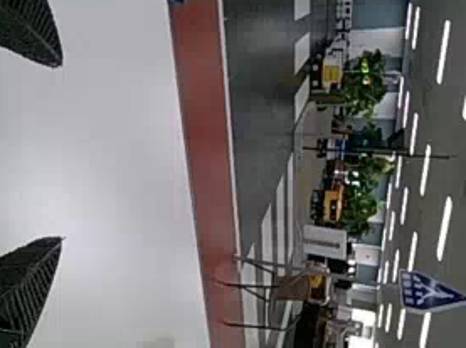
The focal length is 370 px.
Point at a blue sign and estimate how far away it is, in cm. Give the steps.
Pixel: (434, 291)
Opposite edges: (401, 293), (460, 293)
Size in pixels = 460 − 401 = 59 px
Actual size ≈ 52.9 cm
Depth = focal length × actual size / size in pixels = 370 × 52.9 / 59 = 331.7 cm
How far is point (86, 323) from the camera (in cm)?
47.4
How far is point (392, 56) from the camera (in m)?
13.29
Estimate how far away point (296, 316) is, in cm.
893.8
